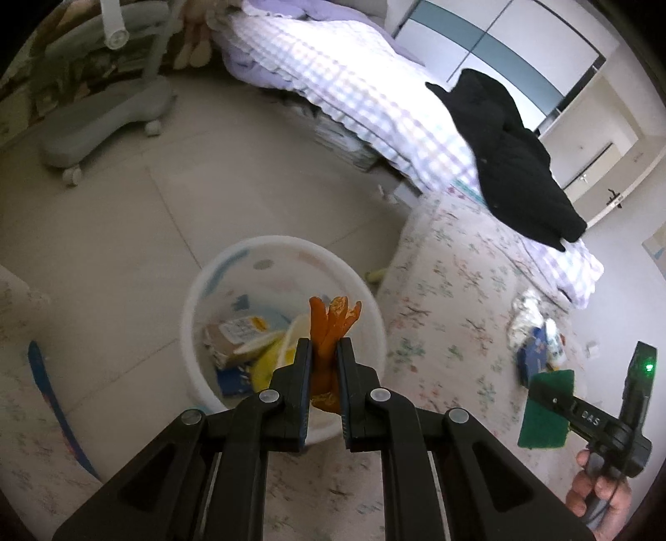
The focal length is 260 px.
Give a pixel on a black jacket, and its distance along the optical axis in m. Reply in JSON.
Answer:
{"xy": [508, 154], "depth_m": 0.386}

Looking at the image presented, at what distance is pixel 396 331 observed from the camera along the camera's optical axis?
25.7 cm

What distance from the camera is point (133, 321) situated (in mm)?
382

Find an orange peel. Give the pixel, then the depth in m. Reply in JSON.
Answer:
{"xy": [331, 329], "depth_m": 0.113}

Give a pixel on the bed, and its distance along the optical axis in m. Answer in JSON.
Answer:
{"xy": [450, 291], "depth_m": 0.284}

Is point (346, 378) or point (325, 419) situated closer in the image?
point (346, 378)

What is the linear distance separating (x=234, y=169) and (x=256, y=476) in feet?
2.43

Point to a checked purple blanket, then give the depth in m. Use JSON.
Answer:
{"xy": [354, 92], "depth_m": 0.496}

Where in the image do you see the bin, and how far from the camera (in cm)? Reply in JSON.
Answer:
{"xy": [217, 275], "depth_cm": 19.9}

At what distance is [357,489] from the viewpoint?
151mm

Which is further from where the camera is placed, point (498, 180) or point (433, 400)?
point (498, 180)

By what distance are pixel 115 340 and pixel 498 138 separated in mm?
865

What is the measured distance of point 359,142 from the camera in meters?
0.78

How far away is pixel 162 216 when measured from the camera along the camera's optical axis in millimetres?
497

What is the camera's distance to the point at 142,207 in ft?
1.58

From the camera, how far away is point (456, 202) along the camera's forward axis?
1.252ft

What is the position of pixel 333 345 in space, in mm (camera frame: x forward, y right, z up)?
(111, 3, -29)

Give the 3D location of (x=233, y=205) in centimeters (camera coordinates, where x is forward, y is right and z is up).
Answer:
(58.9, -22.9, 18.8)

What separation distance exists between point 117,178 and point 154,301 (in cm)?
39.6

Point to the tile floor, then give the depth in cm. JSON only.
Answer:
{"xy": [125, 208], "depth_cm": 46.1}

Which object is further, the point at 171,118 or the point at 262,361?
the point at 171,118

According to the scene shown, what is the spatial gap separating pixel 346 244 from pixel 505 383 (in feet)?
1.68

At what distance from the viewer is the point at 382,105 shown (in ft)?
1.55
